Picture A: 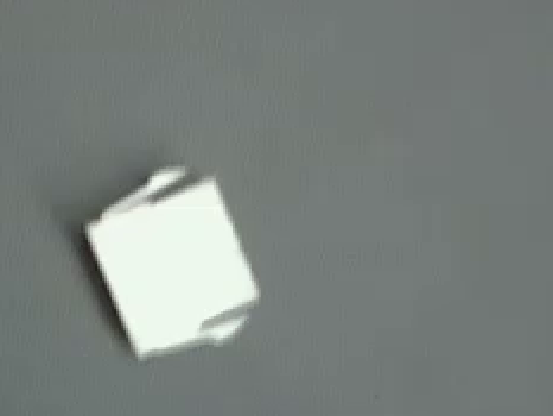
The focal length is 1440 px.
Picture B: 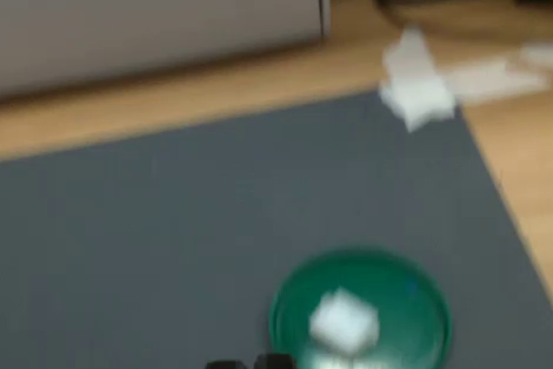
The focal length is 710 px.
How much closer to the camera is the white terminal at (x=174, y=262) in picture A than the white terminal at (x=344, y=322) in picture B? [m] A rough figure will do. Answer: 0.09
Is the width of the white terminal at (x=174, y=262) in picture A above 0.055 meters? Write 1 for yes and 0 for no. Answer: 0
